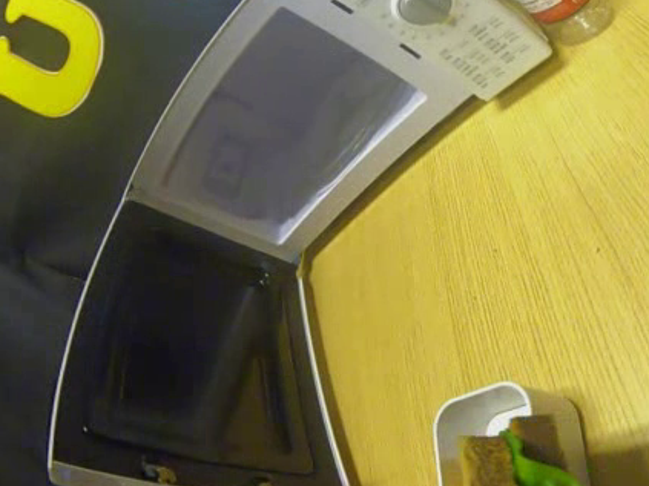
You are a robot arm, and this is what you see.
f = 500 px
The image puts pixel x=487, y=126 at a depth of 409 mm.
The estimated depth of pixel x=313, y=213 from the camera is 550 mm.
The estimated distance from pixel x=313, y=213 to pixel x=487, y=126 is 218 mm.
Between pixel x=425, y=483 and pixel x=250, y=261, the nearer to the camera turns out to be pixel x=425, y=483.
